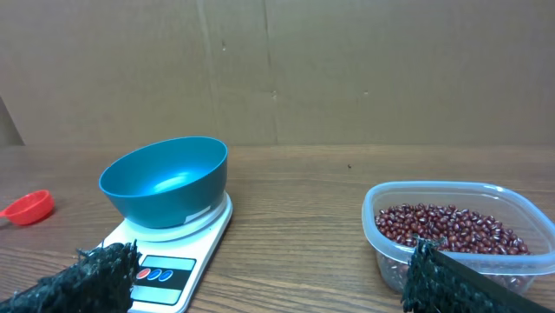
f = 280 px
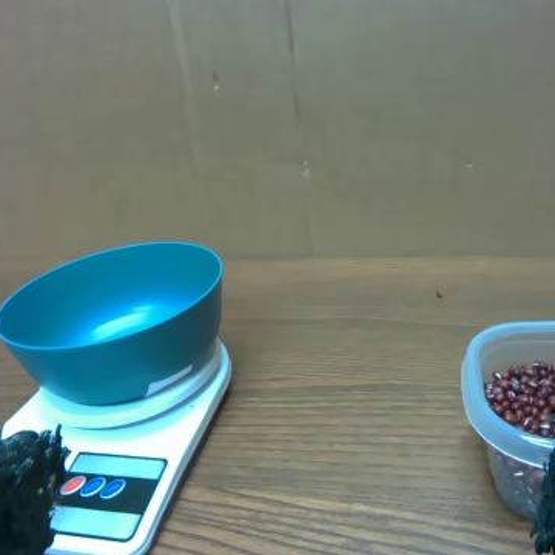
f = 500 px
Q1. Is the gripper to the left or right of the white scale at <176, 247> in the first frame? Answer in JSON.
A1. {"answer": "right"}

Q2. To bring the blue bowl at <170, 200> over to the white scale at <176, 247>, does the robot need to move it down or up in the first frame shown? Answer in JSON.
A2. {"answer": "down"}

